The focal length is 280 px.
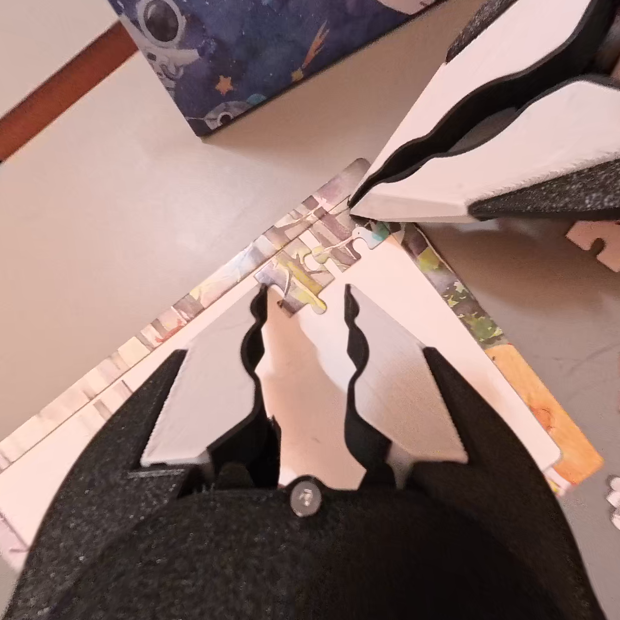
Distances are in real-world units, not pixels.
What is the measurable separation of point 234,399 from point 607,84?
12.7cm

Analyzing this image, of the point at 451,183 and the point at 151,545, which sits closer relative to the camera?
the point at 151,545

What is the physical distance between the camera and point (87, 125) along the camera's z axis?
0.162 m

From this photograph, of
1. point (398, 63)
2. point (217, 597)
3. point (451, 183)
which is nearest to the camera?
point (217, 597)

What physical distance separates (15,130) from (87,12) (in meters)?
0.078

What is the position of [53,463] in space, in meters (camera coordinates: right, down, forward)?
(-0.147, 0.088, 0.161)

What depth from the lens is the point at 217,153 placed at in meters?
0.161

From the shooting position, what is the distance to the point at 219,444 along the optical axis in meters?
0.064

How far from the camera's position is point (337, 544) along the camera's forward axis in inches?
1.78

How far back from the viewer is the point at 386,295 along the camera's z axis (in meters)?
0.159

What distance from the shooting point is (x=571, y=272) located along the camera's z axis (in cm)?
15.6

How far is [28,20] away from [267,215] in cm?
17.5

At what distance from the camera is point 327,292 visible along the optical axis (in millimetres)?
159

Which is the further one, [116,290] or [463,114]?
[116,290]

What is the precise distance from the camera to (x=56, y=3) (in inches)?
6.42

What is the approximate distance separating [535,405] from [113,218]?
25.9 centimetres

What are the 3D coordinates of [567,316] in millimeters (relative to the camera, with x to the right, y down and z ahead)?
(141, 3, 156)

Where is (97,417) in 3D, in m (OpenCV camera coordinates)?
(-0.121, 0.061, 0.161)

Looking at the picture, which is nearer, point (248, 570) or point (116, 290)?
point (248, 570)

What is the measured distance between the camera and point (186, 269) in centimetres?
16.1

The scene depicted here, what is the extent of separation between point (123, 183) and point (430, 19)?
193mm

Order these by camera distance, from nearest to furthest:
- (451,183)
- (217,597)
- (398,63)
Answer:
(217,597)
(451,183)
(398,63)

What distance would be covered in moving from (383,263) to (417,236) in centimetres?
2.4
